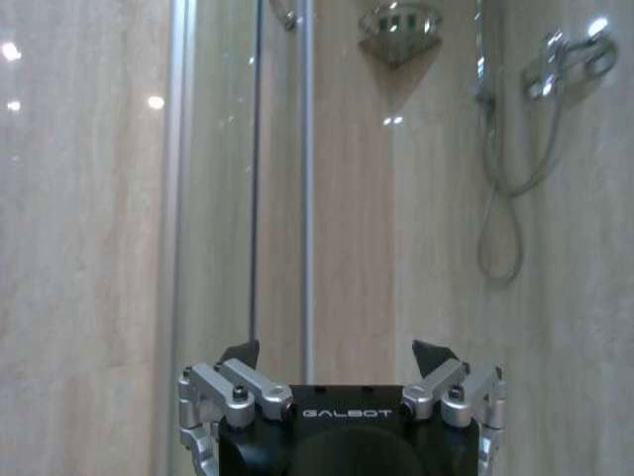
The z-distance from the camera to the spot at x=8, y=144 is 57.6 cm.
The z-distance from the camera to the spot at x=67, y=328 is 61.5 cm.
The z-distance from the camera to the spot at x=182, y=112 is 74.4 cm.
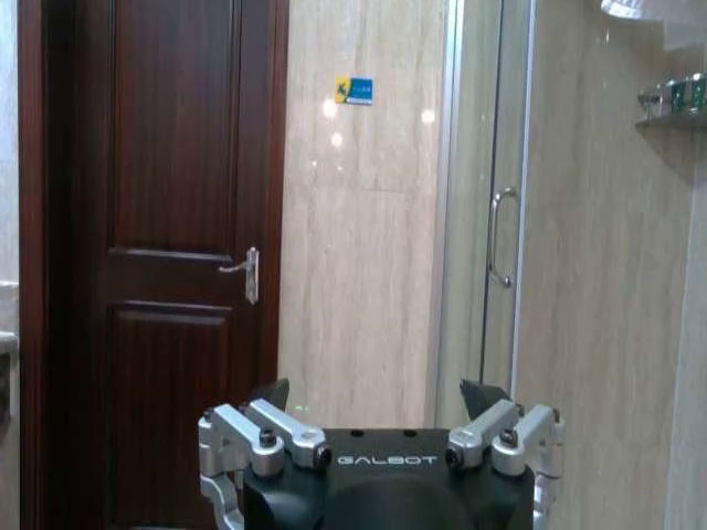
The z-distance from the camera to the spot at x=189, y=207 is 123.0 cm.
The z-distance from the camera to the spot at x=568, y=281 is 122.7 cm.
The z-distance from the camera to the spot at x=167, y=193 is 122.4 cm.
